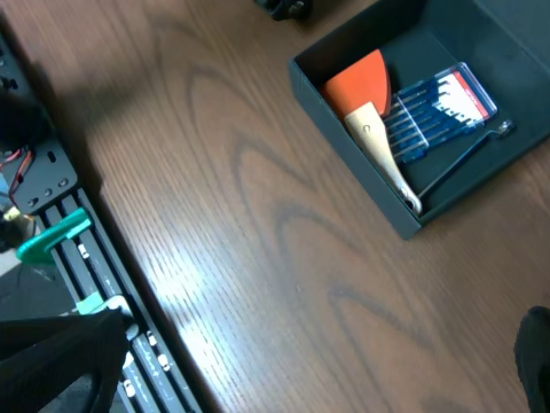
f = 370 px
the spot at pixel [408, 187]–the spot at pixel [133, 363] distance (centimetres)	31
the spot at pixel [465, 149]–the spot at pixel [390, 386] distance (centimetres)	25
the spot at pixel [219, 208]–the spot at pixel [122, 264] distance (centimetres)	11
the spot at pixel [408, 187] camera depth (centimetres)	34
camera range to the spot at pixel [219, 208] (centimetres)	41
the spot at pixel [122, 264] z distance from camera (centimetres)	39
sensor-to-spot at pixel [465, 149] distance (centimetres)	38
the spot at pixel [133, 363] camera depth (centimetres)	36
